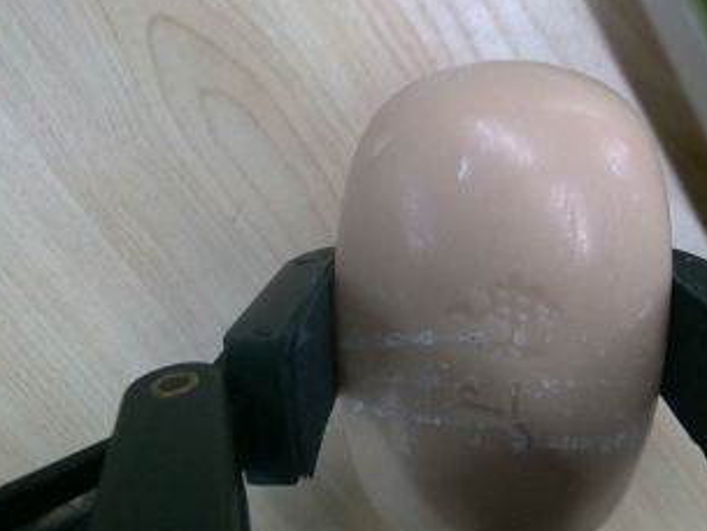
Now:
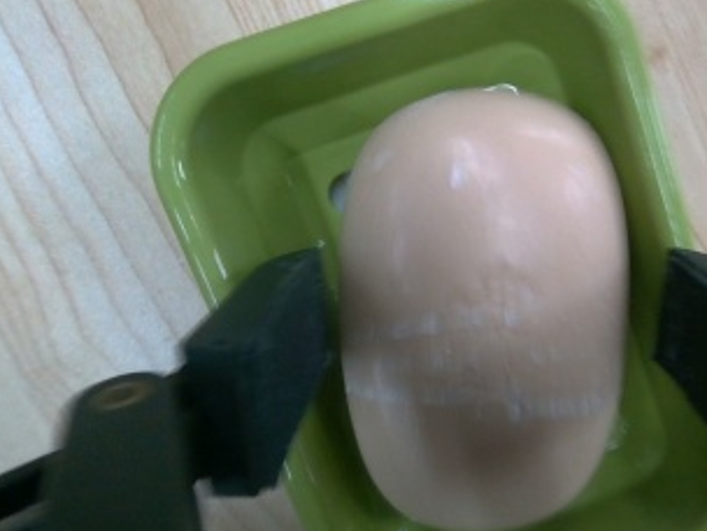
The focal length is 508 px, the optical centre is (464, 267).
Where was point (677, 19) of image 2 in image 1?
out of view
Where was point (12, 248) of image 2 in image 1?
[424, 18]
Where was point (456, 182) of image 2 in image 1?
moved
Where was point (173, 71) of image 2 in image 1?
out of view
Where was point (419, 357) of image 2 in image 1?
moved
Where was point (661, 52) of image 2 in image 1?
out of view
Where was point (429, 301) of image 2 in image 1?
moved
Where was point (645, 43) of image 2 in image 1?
out of view
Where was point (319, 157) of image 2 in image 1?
out of view
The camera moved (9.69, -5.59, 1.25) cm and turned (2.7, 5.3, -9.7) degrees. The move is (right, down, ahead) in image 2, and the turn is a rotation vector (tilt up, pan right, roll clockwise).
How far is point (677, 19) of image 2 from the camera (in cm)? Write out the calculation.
In image 1: out of view, so can't triangulate
Estimated depth ≈ 13.1 cm
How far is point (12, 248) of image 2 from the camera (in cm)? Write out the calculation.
In image 1: (424, 18)
Lens distortion: small
With the camera's turn undone = (424, 18) rotated by (-2.7, -5.3, 9.7) degrees = (418, 38)
Disparity in x = 418 - 12 = 406 px
Pixels from centre = 418 - 464 = -46 px
Depth = (focal length · move right - pixels from centre · move ahead) / disparity = (508 · 9.69 - (-46) · 1.25) / 406 = (4922.52 - (-57.5)) / 406 = 4980.02 / 406 = 12.3 cm
